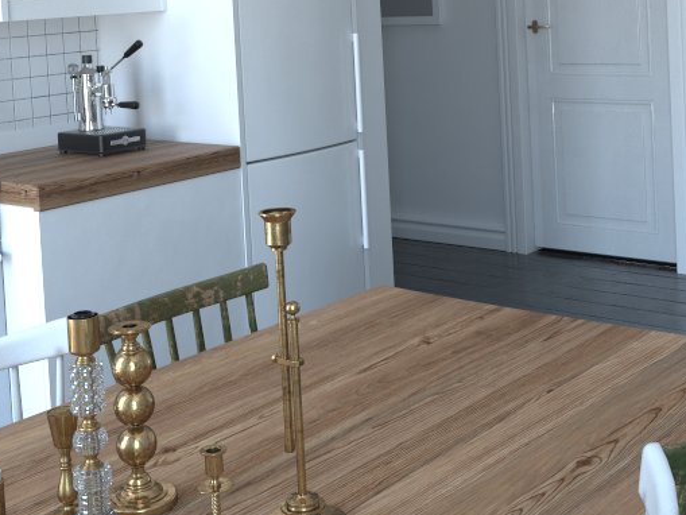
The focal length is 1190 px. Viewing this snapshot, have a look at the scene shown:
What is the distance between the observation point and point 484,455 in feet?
5.89

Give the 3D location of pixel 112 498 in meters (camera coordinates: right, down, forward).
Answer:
(-0.31, 0.32, 1.70)

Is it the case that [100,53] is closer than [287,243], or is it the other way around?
[287,243]

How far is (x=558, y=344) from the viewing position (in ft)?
7.43

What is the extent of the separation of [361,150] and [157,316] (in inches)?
81.3

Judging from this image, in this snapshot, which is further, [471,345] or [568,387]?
[471,345]

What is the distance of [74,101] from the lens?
3.92 metres

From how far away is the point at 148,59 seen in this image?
4.13 meters

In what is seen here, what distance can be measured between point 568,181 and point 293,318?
175 inches

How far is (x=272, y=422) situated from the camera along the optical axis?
197 cm

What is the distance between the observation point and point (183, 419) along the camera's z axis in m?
2.01

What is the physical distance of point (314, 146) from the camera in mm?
4157

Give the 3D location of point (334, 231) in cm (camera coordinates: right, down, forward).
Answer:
(-3, -10, 430)

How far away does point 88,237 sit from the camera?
3.51m

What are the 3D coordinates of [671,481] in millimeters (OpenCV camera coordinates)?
(370, 248, 1392)

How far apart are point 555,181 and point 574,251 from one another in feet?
1.39

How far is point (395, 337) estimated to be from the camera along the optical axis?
2.36 meters

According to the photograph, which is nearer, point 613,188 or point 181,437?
point 181,437

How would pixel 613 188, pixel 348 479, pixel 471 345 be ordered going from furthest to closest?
pixel 613 188
pixel 471 345
pixel 348 479

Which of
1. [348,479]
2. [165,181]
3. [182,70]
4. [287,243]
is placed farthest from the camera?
[182,70]

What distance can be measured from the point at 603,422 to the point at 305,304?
239cm

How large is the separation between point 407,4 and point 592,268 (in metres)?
1.67

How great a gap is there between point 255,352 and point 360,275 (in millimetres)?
2159
